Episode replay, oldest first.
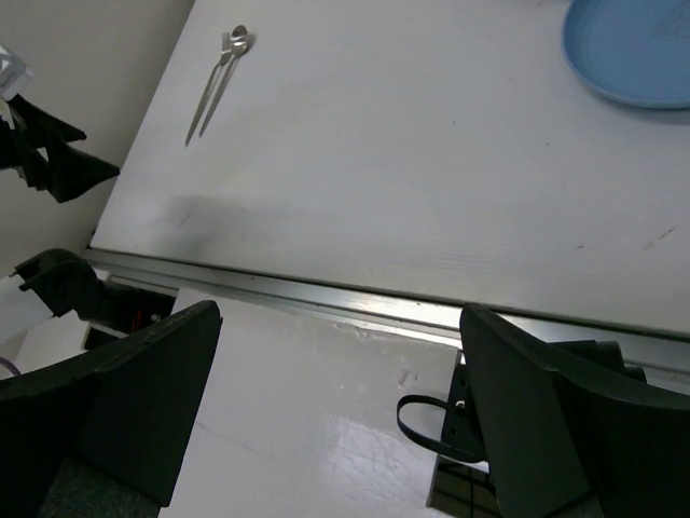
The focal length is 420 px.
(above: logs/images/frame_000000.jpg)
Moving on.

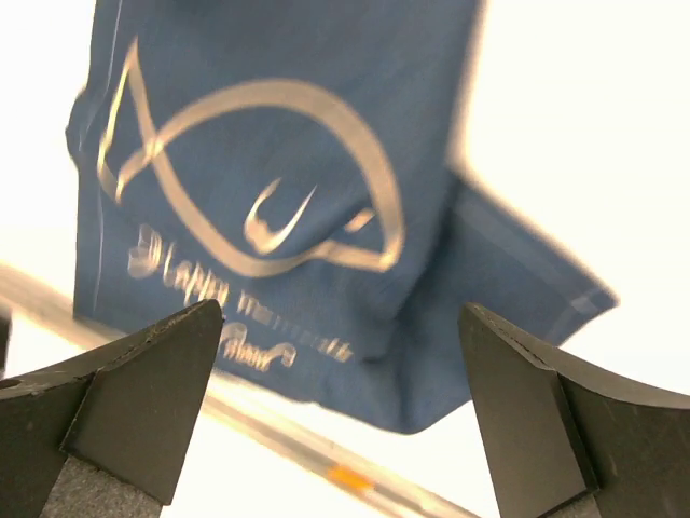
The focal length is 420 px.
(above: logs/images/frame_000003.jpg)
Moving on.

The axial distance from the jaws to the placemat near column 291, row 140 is 6 inches.
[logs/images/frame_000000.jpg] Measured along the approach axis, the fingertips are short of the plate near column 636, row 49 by 12 inches.
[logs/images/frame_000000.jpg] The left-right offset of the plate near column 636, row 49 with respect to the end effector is 10 inches to the right.
